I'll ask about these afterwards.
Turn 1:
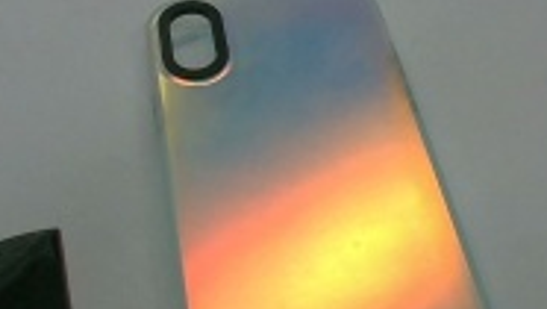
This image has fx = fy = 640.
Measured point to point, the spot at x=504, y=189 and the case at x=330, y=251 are 0.057 meters apart.
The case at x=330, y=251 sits 0.168 meters from the camera.
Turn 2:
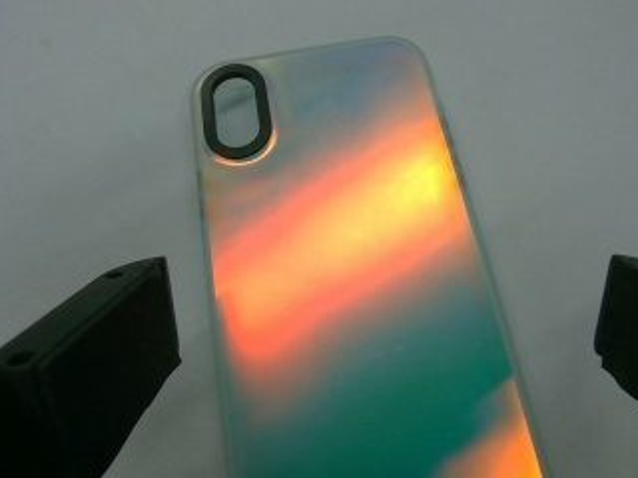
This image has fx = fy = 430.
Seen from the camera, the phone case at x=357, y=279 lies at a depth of 0.125 meters.
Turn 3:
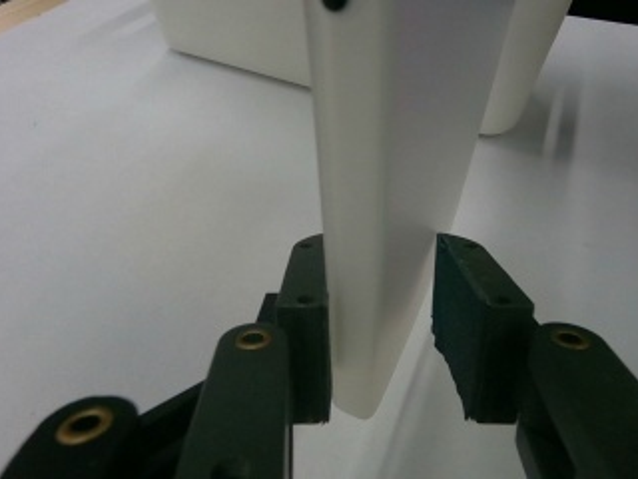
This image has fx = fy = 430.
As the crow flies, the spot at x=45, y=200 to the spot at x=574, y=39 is 0.424 meters.
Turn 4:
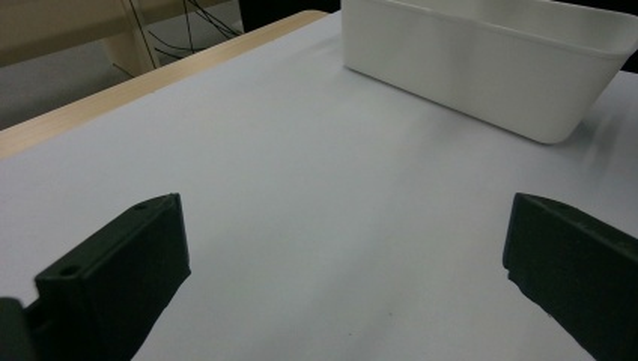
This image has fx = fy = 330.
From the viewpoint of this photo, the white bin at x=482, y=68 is 0.304 meters away.
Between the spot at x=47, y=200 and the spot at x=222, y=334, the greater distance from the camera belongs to the spot at x=47, y=200.
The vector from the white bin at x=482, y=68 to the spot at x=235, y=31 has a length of 1.964 meters.
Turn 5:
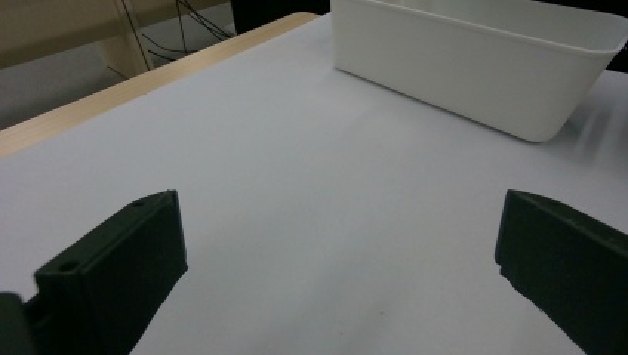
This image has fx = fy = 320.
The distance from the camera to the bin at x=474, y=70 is 0.302 meters.
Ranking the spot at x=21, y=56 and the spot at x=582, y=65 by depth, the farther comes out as the spot at x=21, y=56.
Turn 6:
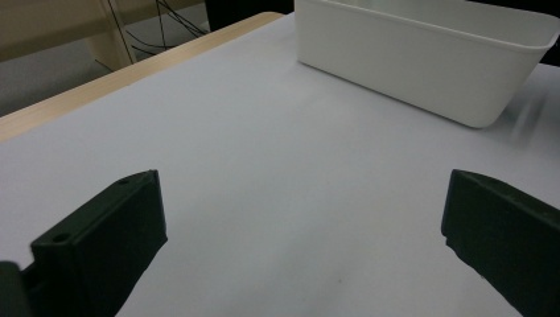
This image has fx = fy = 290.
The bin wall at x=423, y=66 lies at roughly 0.303 meters from the camera.
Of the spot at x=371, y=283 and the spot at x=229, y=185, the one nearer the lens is the spot at x=371, y=283.
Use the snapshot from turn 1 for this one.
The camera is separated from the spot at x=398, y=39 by 0.218 meters.
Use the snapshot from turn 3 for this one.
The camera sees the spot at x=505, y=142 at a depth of 0.269 meters.
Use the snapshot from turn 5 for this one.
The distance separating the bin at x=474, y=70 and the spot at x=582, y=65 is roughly 0.080 meters.
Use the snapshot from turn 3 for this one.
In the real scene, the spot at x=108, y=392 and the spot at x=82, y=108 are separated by 0.205 meters, point to point.
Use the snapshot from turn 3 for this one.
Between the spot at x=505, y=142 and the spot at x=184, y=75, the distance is 0.231 meters.
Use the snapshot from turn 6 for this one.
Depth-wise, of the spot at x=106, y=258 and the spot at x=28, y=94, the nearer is the spot at x=106, y=258.
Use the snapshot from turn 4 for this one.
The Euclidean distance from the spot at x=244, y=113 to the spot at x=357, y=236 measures 0.196 meters.
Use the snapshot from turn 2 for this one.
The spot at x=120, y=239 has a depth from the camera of 0.132 meters.
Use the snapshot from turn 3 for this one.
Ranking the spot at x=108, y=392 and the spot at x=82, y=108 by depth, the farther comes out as the spot at x=82, y=108.
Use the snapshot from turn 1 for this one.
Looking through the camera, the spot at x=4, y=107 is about 0.193 meters away.
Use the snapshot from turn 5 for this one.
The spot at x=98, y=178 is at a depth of 0.282 meters.
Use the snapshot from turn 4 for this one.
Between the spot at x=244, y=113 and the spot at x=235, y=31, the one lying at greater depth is the spot at x=235, y=31.
